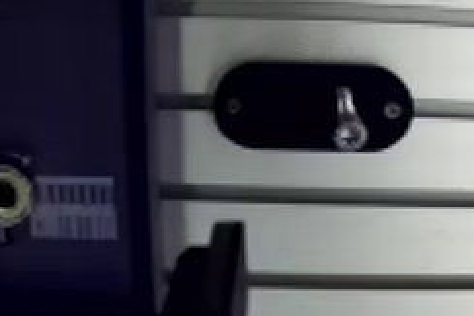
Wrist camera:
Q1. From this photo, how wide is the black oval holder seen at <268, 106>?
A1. roughly 4.6 cm

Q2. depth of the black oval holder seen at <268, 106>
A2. roughly 38.7 cm

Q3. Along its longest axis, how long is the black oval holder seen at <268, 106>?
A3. roughly 10.6 cm

